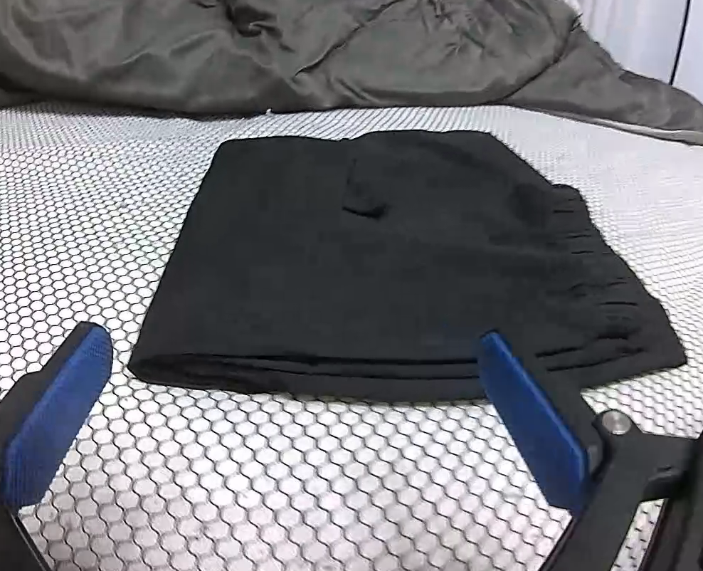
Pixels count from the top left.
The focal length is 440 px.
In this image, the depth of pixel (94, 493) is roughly 17.2 centimetres.
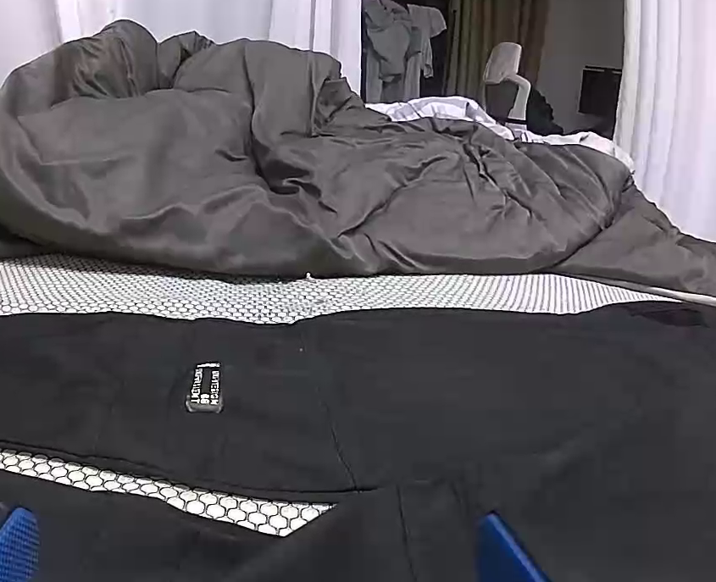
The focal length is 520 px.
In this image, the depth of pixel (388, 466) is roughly 29.9 centimetres.
